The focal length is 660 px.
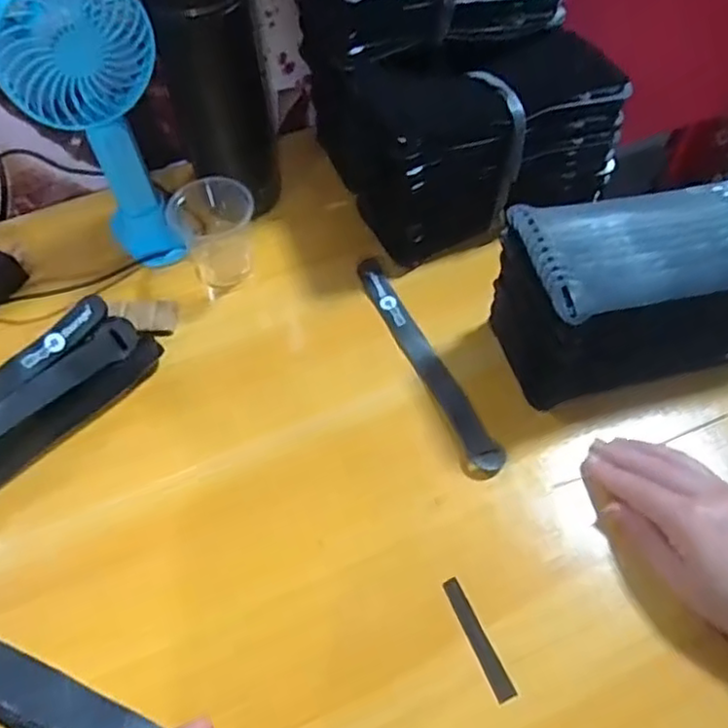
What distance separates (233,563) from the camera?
41.8 centimetres

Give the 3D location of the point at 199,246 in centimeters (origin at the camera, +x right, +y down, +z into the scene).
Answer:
(-13.4, -9.5, 53.4)

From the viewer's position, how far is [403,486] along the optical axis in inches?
17.12

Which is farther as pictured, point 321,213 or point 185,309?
point 321,213

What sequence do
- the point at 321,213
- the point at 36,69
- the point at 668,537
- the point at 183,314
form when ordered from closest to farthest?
1. the point at 668,537
2. the point at 36,69
3. the point at 183,314
4. the point at 321,213

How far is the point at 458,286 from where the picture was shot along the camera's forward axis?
540 millimetres

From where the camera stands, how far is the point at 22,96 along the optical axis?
448mm

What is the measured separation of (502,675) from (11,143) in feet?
1.931

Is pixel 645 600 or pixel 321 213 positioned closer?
pixel 645 600

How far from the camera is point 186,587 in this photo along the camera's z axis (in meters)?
0.412

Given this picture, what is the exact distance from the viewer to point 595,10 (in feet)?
5.059

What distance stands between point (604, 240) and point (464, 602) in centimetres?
24.0

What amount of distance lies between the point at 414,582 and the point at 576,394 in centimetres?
17.6

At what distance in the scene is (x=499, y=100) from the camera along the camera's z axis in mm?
509

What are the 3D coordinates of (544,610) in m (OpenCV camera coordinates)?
(0.108, 0.148, 0.396)

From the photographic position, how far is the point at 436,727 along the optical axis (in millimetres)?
367

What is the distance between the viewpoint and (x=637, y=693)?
369 millimetres

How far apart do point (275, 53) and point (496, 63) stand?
0.208 meters

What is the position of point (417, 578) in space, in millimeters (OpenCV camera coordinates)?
(33, 132, 406)

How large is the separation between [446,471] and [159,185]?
392mm

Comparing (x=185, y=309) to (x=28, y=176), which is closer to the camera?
(x=185, y=309)

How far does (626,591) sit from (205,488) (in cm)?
27.4

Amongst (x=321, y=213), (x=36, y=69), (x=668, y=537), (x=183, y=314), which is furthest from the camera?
(x=321, y=213)
